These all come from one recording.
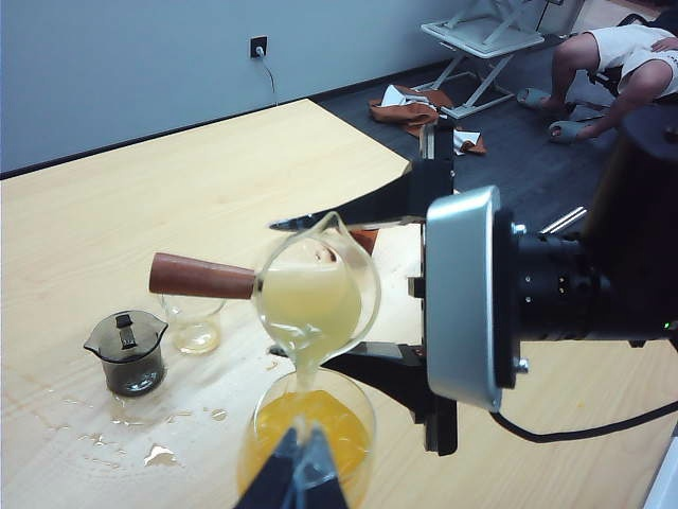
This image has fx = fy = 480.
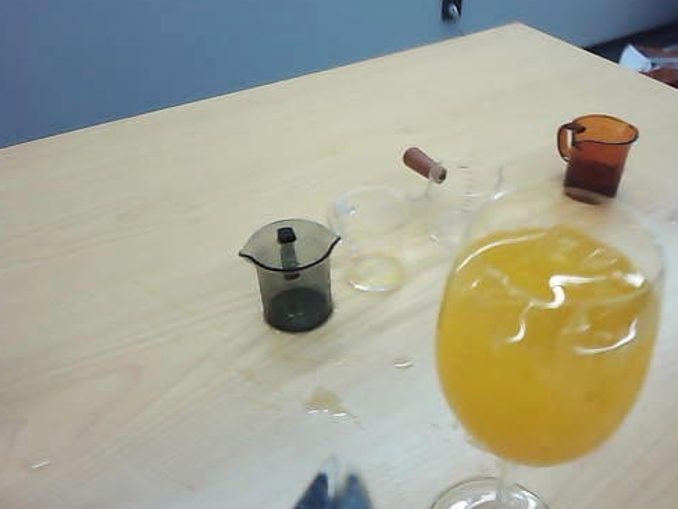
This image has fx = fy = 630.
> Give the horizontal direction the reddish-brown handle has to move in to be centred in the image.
left
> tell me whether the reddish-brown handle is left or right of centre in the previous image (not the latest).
left
